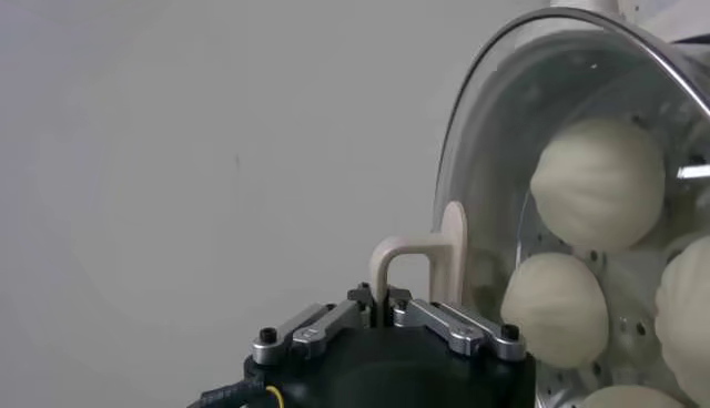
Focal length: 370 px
Looking at this photo, what's the depth of point (598, 374)? (Unit: centimetres) Round it. Answer: 24
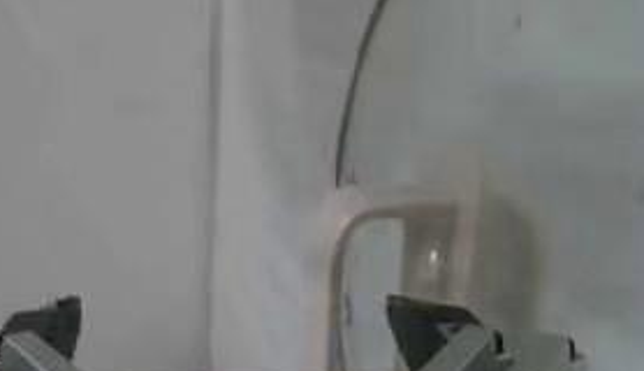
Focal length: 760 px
Looking at this photo, what's the depth of the white handle at (397, 258)? (Unit: centimetres) Round it. Answer: 34
